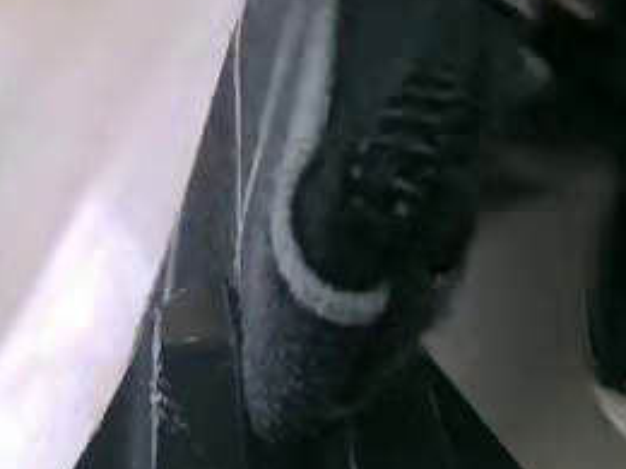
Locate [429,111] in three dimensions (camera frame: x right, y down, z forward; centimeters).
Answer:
(0.7, -0.7, 6.0)

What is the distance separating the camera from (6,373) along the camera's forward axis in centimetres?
23.6

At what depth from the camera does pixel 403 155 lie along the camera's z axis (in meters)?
0.059

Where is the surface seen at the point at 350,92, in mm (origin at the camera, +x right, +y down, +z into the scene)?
(2, -9, 61)

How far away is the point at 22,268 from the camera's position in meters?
0.265

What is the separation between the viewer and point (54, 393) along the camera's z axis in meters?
0.222

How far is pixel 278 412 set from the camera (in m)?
0.065

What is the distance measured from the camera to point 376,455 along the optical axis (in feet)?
0.214

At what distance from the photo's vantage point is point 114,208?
0.263m

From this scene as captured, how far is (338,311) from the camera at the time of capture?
59 millimetres

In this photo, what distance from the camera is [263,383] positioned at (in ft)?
0.211
